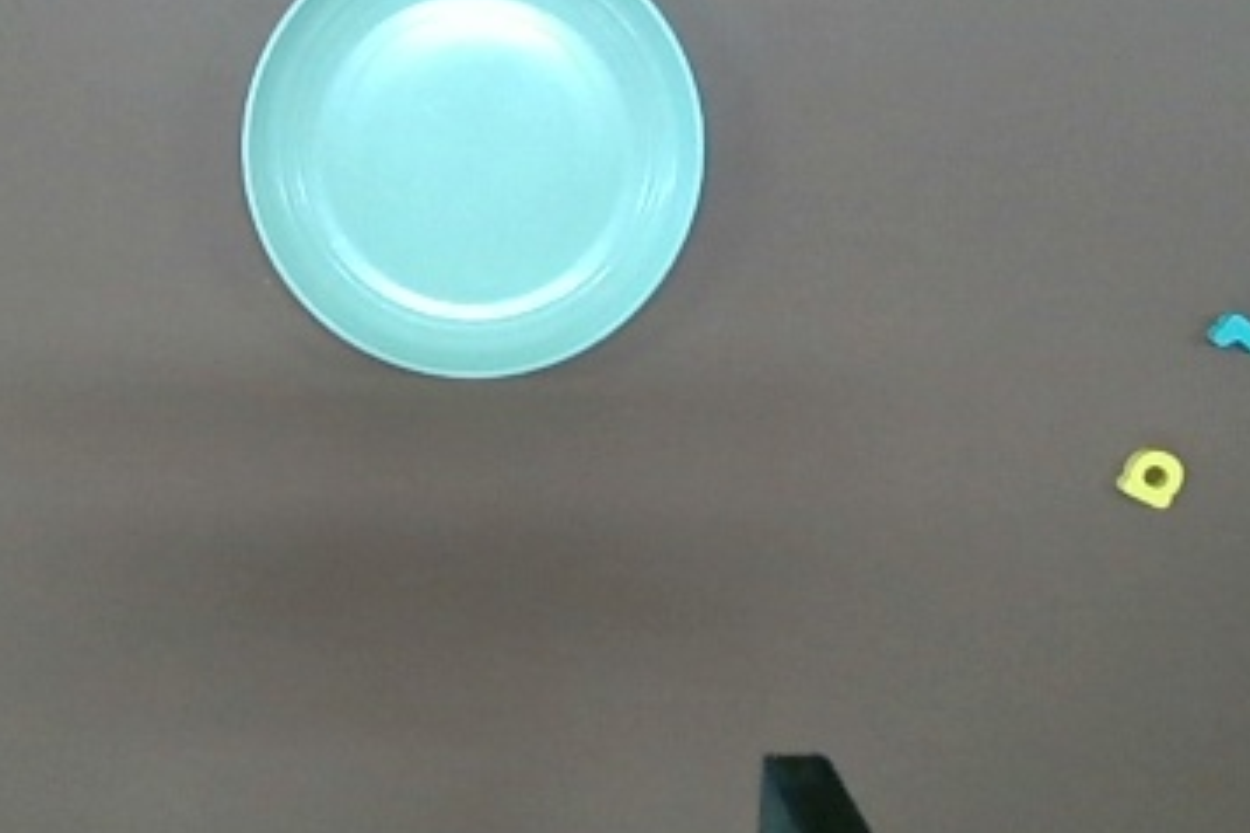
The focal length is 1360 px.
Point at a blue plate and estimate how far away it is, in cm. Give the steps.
Pixel: (474, 117)
Opposite edges: (243, 148), (702, 148)
Size in pixels = 702 - 243 = 459 px
Physical size: about 19.7 cm
Depth = focal length * physical size / size in pixels = 1360 * 19.7 / 459 = 58.4 cm
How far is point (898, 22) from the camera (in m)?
0.598
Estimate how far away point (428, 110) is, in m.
0.597
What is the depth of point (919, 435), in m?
0.626
